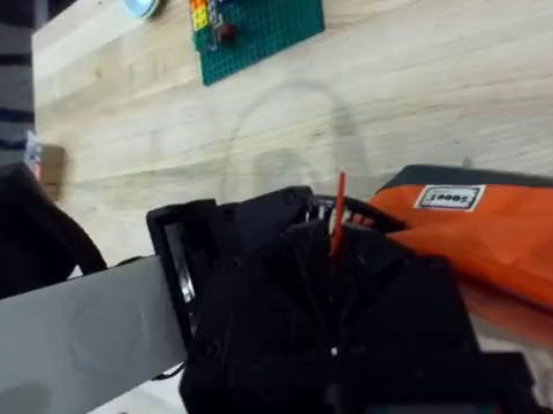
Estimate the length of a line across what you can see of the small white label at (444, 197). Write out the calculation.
Real span ≈ 3.5 cm
Edge pixels: (417, 197), (479, 197)
Apparent span = 479 − 417 = 62 px
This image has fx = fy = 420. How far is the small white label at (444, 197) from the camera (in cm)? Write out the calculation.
Distance = focal length × real span ÷ apparent span = 420 × 3.5 ÷ 62 = 23.7 cm
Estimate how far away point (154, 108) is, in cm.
50.6
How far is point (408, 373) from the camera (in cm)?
9.9
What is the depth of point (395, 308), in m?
0.123
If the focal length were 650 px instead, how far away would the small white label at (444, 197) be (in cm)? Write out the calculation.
Distance = focal length × real span ÷ apparent span = 650 × 3.5 ÷ 62 = 36.7 cm
